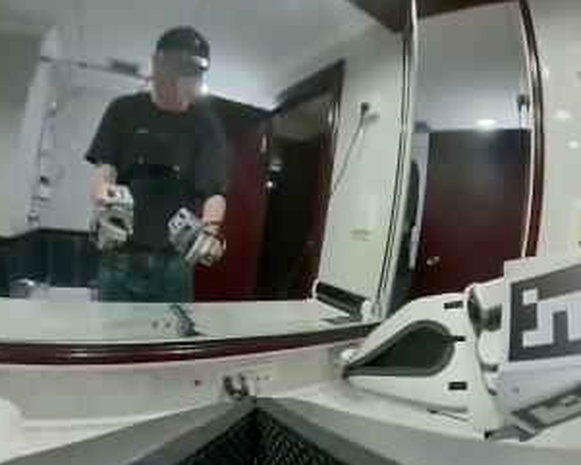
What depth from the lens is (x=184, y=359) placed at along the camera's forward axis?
0.397 m

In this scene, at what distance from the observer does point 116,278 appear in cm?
92.1

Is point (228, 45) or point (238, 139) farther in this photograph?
point (238, 139)

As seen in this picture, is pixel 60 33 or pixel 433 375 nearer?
pixel 433 375

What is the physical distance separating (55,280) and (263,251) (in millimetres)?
1624

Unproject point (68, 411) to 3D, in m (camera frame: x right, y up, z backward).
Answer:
(-0.315, -0.259, -0.301)

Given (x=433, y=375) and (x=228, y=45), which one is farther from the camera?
(x=228, y=45)

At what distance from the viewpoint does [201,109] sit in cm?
106.2

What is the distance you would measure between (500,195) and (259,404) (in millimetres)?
2022

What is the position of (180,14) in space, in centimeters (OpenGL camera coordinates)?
(-53.2, 114.5, -125.7)

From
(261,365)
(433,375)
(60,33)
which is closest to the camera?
(433,375)

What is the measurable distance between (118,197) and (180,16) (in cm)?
118.6

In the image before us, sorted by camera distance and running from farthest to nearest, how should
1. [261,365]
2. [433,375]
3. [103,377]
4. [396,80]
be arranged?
[396,80] → [261,365] → [103,377] → [433,375]

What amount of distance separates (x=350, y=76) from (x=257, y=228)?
1124 millimetres

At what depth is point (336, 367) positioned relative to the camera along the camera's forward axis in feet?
1.965

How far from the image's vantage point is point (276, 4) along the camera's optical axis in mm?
1225

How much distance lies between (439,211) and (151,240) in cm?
180.2

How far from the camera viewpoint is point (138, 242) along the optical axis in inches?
37.01

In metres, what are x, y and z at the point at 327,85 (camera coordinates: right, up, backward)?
(0.198, 0.753, -1.430)

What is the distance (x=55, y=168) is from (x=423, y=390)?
231.8cm

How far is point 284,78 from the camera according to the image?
1769mm

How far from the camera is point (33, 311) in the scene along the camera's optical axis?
2.032ft

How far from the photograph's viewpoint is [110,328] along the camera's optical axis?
2.122 ft
